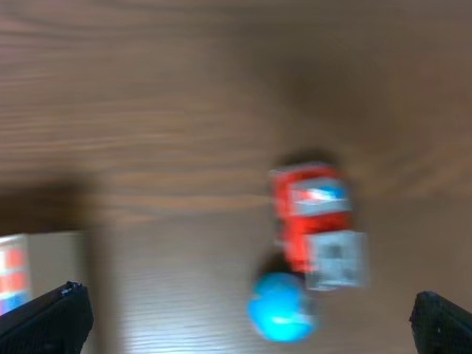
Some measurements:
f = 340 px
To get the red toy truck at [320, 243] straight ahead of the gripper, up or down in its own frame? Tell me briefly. It's down.
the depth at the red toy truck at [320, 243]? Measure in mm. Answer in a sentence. The red toy truck at [320, 243] lies at roughly 271 millimeters from the camera.
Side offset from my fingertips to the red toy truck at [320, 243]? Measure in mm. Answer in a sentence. To be in line with the red toy truck at [320, 243], the fingertips should slide 56 millimeters right.
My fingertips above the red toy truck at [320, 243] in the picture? No.
